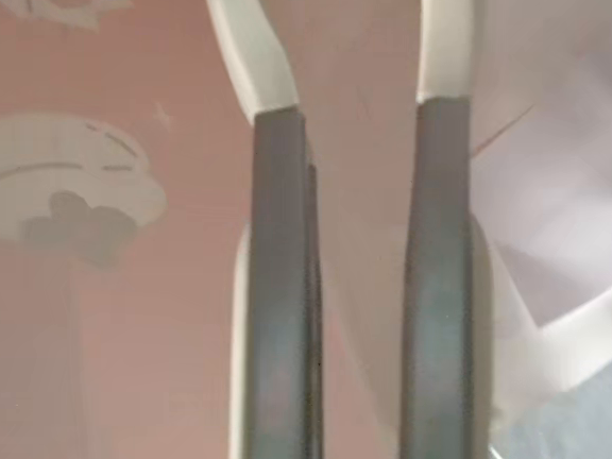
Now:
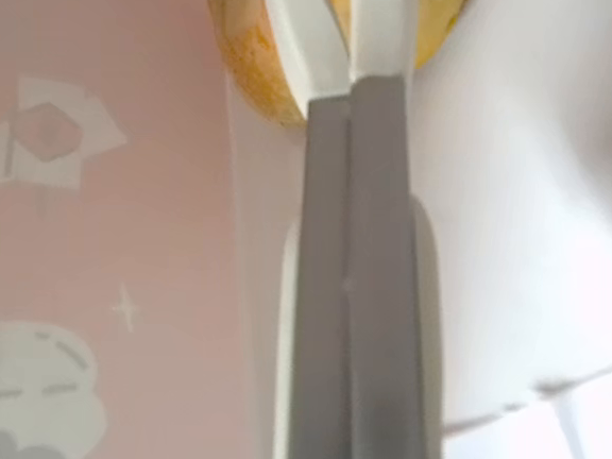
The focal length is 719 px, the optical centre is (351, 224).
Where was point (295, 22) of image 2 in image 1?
moved
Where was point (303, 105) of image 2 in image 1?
moved
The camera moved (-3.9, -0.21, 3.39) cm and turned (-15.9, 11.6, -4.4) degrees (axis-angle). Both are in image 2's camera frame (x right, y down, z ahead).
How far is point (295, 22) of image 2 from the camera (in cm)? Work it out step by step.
Same point in image 1: it moved, so can't triangulate
Depth by eye ~ 10.2 cm
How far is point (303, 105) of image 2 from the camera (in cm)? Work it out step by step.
Same point in image 1: it moved, so can't triangulate
Depth by eye ~ 10.1 cm
